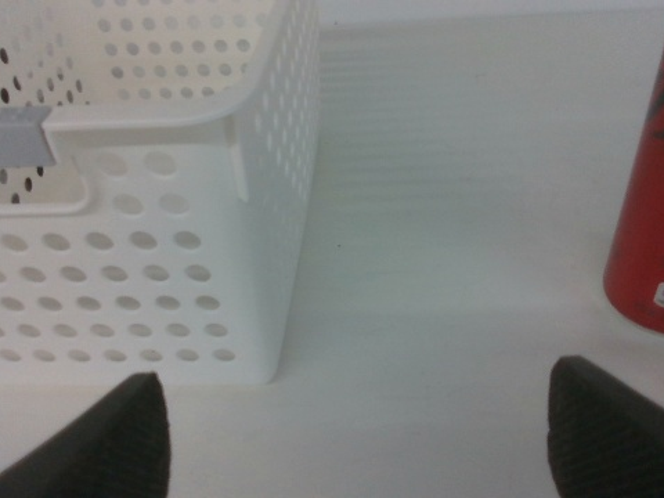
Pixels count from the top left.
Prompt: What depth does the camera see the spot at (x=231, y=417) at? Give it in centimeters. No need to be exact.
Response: 27

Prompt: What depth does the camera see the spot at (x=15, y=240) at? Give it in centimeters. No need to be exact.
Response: 22

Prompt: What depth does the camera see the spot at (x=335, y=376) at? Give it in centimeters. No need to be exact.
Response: 28

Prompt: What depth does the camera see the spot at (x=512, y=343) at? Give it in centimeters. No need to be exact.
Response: 28

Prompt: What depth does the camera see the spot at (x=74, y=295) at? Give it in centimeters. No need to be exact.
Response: 24

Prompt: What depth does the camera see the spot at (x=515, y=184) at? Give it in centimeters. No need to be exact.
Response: 38

